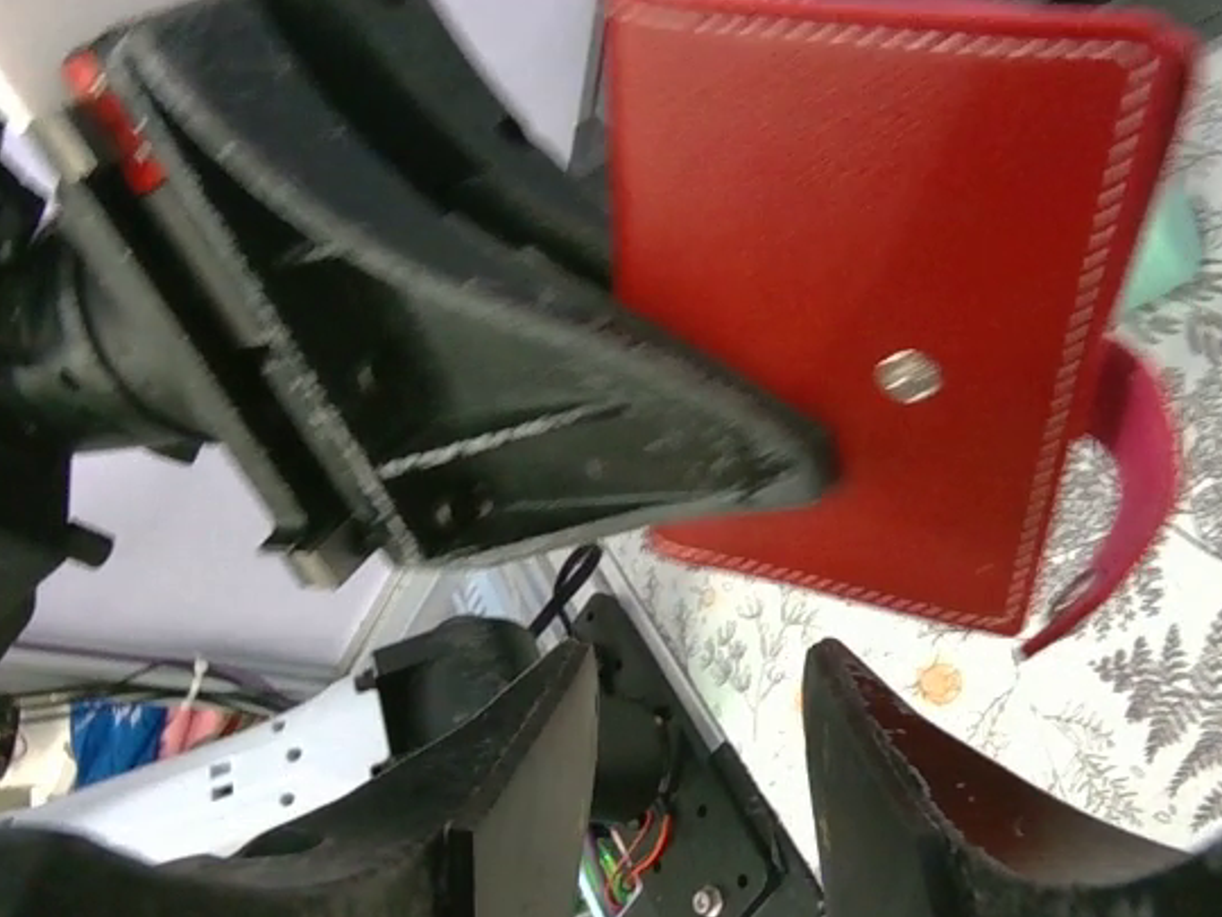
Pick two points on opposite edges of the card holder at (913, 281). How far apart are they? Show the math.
Physical span ≈ 7.2 cm
Edges: (635, 306), (1108, 326)
Span in pixels = √((1108 - 635)² + (326 - 306)²) = 473 px
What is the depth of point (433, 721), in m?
0.393
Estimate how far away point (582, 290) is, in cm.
16.0
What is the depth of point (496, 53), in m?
0.554
